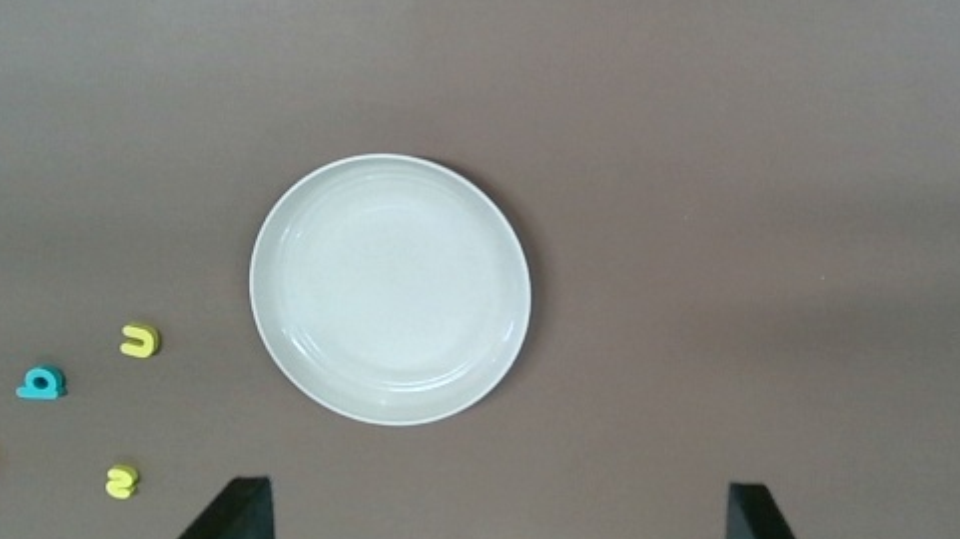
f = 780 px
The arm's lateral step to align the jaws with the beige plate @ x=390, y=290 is eleven centimetres to the left.
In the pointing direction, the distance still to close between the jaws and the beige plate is forty centimetres.
